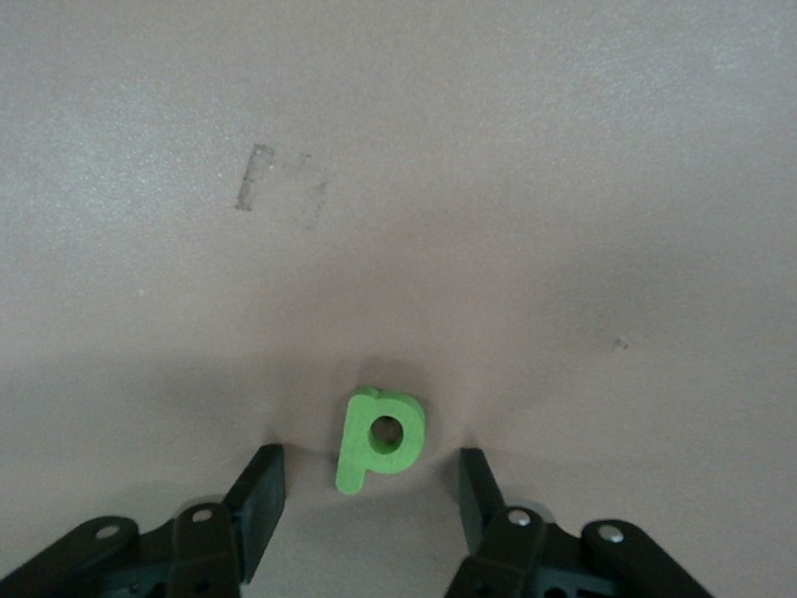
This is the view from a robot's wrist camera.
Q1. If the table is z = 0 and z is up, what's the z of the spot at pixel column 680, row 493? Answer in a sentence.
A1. Measured up from the table, the spot at pixel column 680, row 493 is at 0.0 centimeters.

